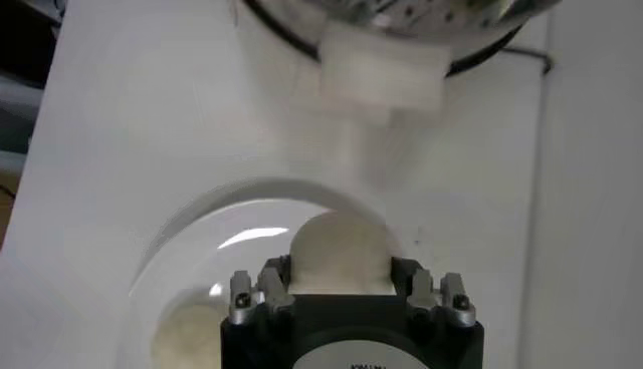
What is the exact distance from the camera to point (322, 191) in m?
0.398

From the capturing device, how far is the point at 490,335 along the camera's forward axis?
1.353 feet

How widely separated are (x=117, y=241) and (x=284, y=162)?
0.205 m

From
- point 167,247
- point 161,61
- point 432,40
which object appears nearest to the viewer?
point 432,40

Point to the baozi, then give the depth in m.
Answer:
(341, 254), 0.208 m

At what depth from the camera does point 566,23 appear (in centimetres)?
43.4

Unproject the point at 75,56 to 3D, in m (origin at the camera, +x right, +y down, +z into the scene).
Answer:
(-0.285, -0.148, 0.372)

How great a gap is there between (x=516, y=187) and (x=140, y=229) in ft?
1.539

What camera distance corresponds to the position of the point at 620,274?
0.313 metres

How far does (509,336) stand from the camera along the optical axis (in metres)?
0.416

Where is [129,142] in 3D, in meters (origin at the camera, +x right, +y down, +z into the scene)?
(-0.223, -0.049, 0.372)

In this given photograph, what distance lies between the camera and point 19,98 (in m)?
0.800

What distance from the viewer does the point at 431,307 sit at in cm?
14.9

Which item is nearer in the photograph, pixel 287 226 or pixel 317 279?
pixel 317 279

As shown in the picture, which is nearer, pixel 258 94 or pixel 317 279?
pixel 317 279

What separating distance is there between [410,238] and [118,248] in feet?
1.109

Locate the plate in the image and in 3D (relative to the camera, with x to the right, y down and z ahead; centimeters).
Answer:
[202, 242], at (-13.3, 6.1, 35.6)

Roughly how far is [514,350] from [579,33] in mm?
410

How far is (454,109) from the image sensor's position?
1.416 feet
